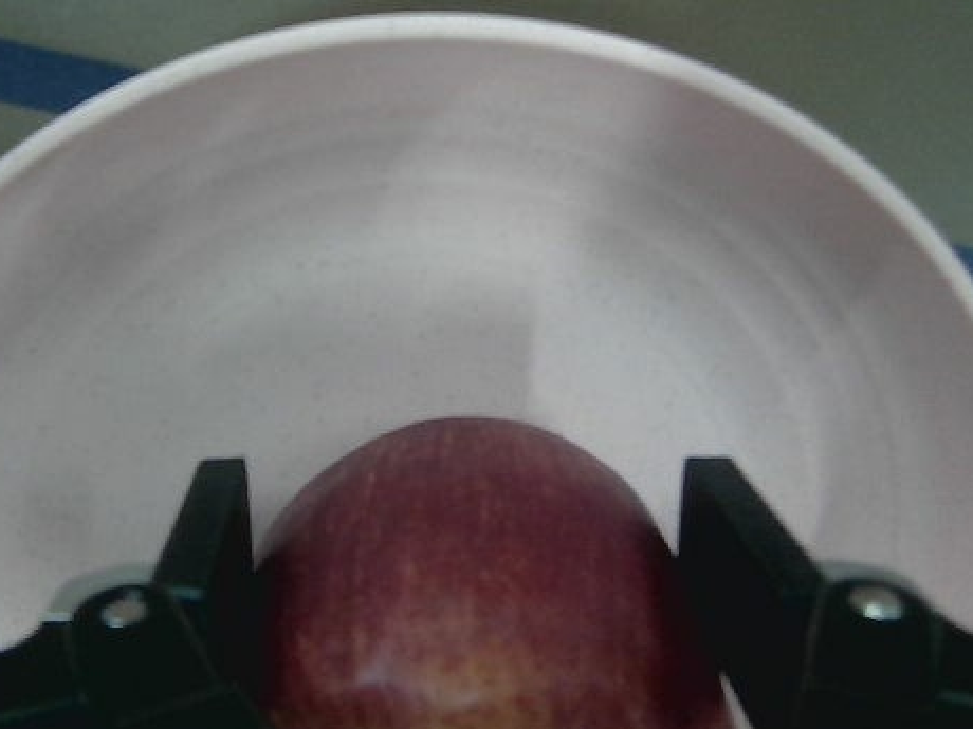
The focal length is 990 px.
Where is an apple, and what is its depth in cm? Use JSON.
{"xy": [476, 618], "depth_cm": 12.0}
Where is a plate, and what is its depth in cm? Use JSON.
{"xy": [314, 237], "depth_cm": 15.8}
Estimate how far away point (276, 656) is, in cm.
12.5
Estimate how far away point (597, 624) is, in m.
0.122
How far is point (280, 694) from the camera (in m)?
0.122
